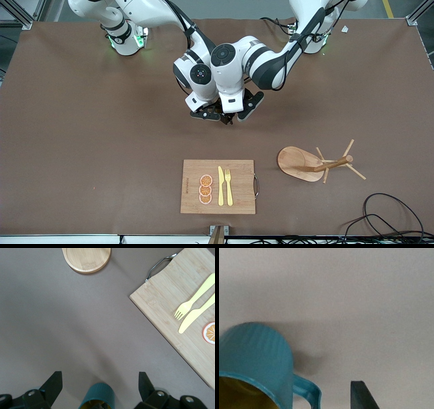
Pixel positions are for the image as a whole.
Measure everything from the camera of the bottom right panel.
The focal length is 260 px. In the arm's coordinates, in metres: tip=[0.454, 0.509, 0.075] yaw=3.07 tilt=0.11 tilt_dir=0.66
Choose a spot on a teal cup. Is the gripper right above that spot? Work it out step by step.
Teal cup: pixel (251, 352)
Where the gripper would land: (275, 385)
Offset right in the image ≈ -0.018 m
Offset up in the image ≈ 0.016 m
Image right, in the arm's axes = (cos(yaw), sin(yaw)) = (cos(3.07), sin(3.07)) = (-0.997, 0.072)
Image up, in the arm's axes = (-sin(yaw), cos(yaw)) = (-0.072, -0.997)
Move = offset right × image right + offset up × image up = -0.018 × (-0.997, 0.072) + 0.016 × (-0.072, -0.997) = (0.017, -0.017) m
New position = tip + move = (0.454, 0.509) + (0.017, -0.017) = (0.471, 0.492) m
Length of the move = √(0.017² + (-0.017)²) = 0.024 m
Lined up (within 0.02 m)? 0.024 ≥ 0.02, so no
